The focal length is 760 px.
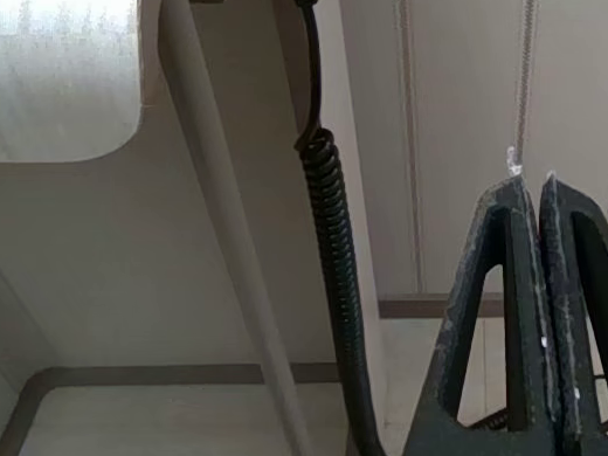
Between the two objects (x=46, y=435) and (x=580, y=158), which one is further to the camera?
(x=46, y=435)

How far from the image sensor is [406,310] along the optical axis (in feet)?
3.696

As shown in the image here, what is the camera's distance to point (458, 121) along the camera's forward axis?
865mm

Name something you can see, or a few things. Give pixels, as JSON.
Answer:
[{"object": "coiled black cable", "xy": [326, 249]}, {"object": "table leg", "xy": [244, 273]}]

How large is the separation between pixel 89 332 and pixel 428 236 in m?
0.465

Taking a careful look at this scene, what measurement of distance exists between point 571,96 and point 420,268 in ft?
1.205

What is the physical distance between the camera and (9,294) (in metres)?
1.024

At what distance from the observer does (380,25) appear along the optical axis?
78.1 centimetres

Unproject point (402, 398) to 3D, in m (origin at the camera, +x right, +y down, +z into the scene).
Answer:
(0.138, 0.234, 1.040)

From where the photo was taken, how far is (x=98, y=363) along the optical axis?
3.699 ft

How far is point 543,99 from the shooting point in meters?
0.823

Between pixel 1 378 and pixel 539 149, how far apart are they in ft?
2.509

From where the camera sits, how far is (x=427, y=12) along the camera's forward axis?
2.492 feet

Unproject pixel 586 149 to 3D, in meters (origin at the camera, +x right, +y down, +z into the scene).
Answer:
(0.343, -0.099, 0.869)

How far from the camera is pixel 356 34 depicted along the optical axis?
793 mm

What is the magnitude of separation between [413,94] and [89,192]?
37.0 centimetres
